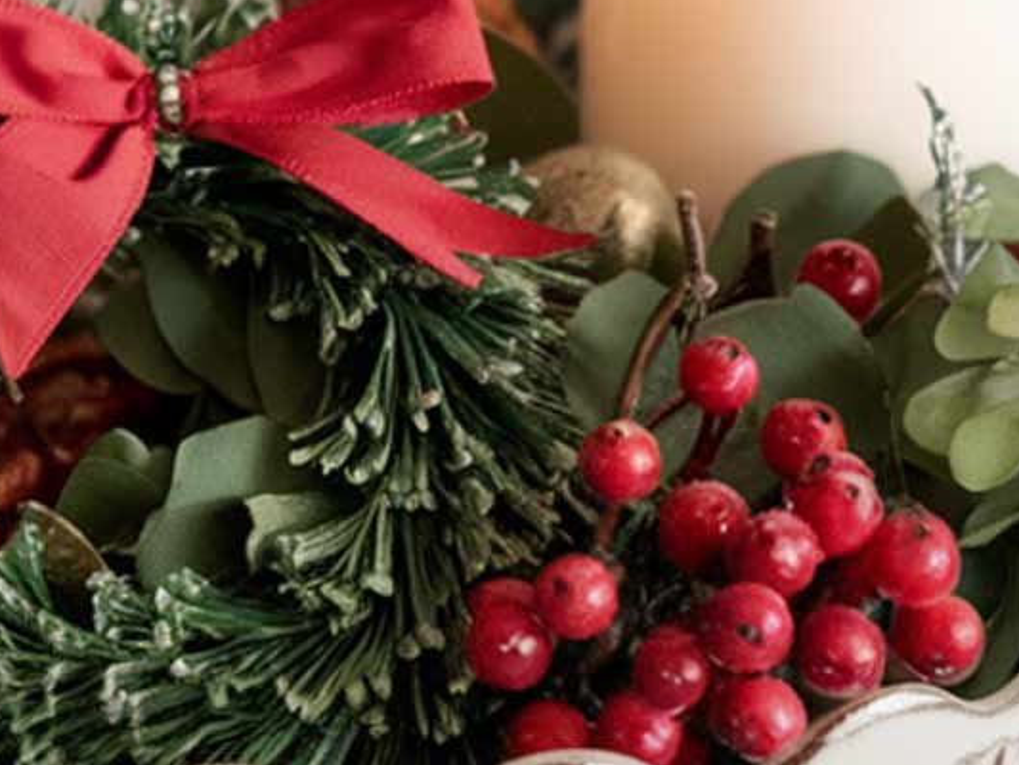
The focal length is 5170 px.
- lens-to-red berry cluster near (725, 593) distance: 62.8 cm
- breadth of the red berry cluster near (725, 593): 6.0 cm
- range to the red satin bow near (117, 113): 66.2 cm
